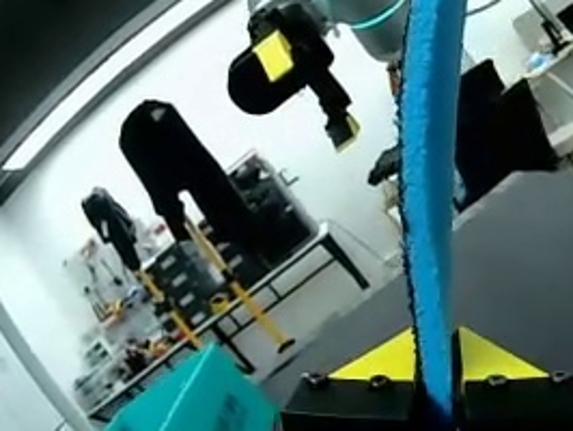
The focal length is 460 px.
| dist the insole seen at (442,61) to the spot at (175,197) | 2.17 meters |
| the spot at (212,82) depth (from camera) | 3.26 meters |
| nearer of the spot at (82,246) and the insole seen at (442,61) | the insole seen at (442,61) |
